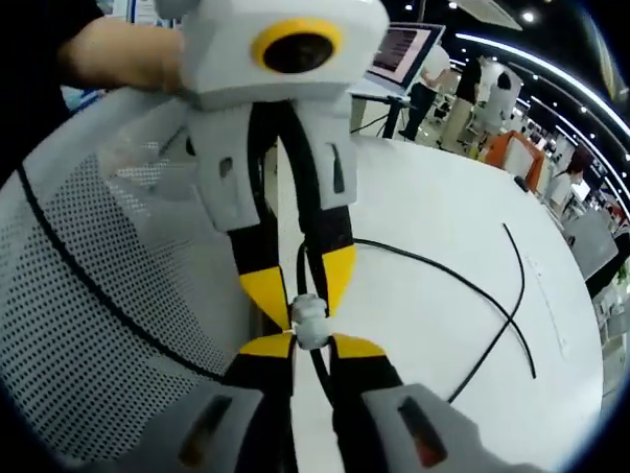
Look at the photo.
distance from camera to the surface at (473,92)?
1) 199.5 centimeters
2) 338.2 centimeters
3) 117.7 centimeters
1
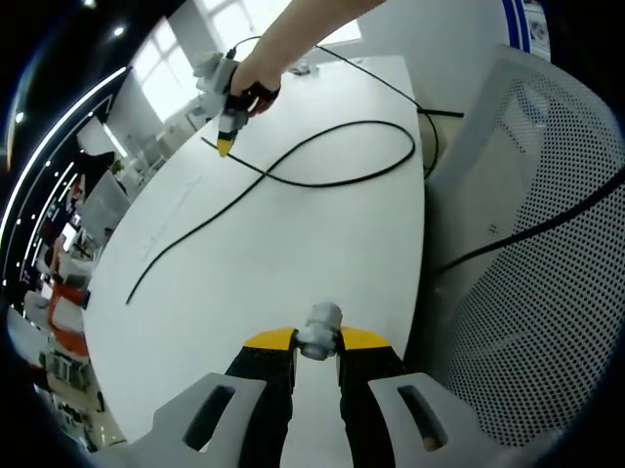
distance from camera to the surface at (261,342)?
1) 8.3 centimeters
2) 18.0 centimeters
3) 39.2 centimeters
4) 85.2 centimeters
1
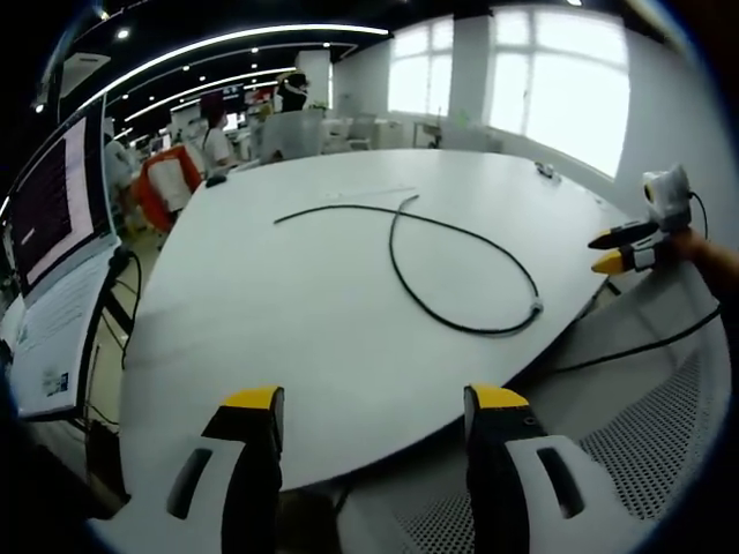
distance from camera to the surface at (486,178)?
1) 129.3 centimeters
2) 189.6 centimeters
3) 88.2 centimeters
3
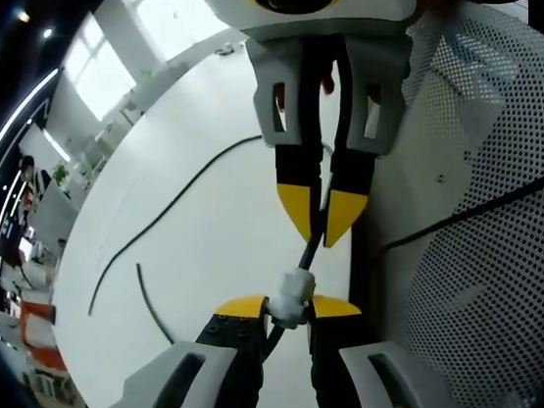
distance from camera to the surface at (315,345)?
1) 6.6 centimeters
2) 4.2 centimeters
1
